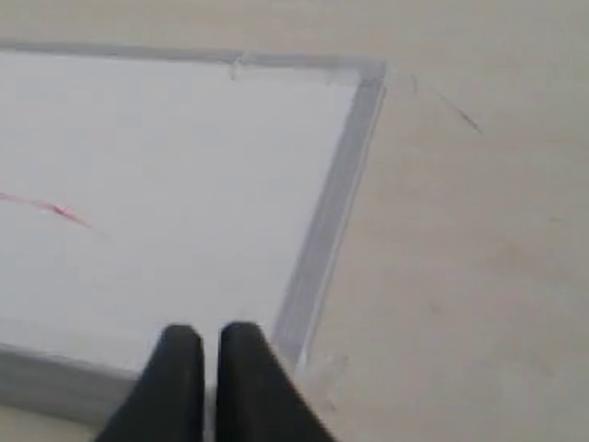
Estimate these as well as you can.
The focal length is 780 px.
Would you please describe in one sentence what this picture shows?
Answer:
A white board with a grey frame and a red mark on it lies on a pale beige surface, with the dark tips of a gripper at the bottom edge.
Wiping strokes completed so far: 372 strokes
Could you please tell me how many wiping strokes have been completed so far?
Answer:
So far, 372 strokes have been completed.
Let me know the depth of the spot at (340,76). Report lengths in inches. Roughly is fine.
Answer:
about 21 inches
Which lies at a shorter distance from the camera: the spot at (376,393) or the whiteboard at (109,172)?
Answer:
the spot at (376,393)
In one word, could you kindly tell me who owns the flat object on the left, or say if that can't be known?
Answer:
Unknown
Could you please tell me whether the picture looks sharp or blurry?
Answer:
The picture looks rather blurry.
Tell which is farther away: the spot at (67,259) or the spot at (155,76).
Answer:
the spot at (155,76)
